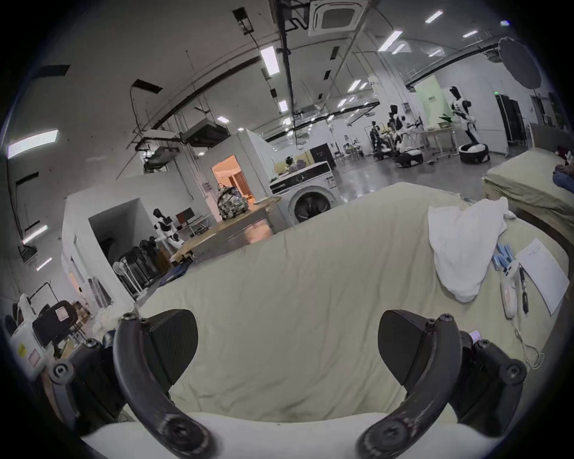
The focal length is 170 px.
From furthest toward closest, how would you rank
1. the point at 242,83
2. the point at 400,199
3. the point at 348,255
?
the point at 242,83 > the point at 400,199 > the point at 348,255

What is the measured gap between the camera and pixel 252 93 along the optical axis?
594.3cm

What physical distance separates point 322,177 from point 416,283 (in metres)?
1.287

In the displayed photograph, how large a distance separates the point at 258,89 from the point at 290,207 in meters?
7.546

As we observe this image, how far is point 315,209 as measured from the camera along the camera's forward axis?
1614mm

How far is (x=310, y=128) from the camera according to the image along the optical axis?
22.645 ft

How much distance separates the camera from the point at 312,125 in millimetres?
6846

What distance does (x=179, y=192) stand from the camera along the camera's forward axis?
17.981ft

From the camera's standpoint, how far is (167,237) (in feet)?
11.192

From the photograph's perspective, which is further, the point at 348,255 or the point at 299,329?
the point at 348,255

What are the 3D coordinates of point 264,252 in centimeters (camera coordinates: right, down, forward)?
(-12.1, 12.0, 90.2)

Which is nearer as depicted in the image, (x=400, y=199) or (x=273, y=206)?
(x=400, y=199)

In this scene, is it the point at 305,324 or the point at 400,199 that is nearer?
the point at 305,324

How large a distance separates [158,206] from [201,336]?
18.666 ft

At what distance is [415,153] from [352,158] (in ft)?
13.756

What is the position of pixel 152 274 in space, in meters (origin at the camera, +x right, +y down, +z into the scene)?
(-3.978, 1.334, 3.880)

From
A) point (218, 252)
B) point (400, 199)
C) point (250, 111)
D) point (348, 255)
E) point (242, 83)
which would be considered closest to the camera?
point (348, 255)

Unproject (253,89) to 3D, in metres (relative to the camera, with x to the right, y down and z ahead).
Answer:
(-1.513, -6.239, 5.807)

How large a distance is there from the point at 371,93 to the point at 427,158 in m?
5.098

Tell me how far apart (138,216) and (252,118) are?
612.4cm

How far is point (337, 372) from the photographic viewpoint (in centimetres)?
23.9

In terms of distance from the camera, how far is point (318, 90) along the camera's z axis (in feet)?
20.153

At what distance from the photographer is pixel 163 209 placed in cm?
463.7
